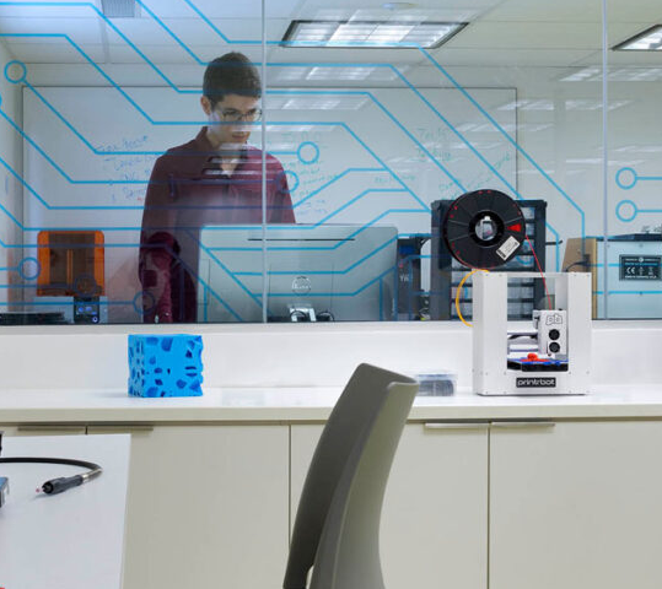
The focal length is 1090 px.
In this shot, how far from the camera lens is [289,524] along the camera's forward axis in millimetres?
2728

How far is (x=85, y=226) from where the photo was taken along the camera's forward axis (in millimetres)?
3346

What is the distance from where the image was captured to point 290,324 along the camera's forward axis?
3.40m

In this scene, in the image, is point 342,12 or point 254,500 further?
point 342,12

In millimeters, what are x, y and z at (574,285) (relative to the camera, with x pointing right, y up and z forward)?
(676, 25, 3074)

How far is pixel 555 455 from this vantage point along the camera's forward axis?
2.82 m

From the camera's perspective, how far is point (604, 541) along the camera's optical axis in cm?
284

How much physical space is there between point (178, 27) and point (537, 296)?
4.58 feet

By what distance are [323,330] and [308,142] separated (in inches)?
23.3

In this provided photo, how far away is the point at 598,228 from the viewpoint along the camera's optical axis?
11.7ft

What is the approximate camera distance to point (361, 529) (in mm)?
1656

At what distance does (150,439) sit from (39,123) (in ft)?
3.86

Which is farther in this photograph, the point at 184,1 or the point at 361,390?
the point at 184,1

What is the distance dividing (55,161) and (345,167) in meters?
0.90

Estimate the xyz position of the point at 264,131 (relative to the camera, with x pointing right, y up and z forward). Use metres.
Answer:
(-0.21, 0.51, 3.43)

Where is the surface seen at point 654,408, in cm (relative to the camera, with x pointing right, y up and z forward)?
(83, -29, 284)

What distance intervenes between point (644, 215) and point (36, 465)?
2.37 metres

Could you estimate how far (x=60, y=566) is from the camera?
1228 mm

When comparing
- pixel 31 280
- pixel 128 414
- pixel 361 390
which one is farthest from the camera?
pixel 31 280

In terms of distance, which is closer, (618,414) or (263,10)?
(618,414)

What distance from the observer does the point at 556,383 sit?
3.00m

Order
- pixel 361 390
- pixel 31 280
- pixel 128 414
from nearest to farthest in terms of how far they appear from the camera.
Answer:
pixel 361 390
pixel 128 414
pixel 31 280

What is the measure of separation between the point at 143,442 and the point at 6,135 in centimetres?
118
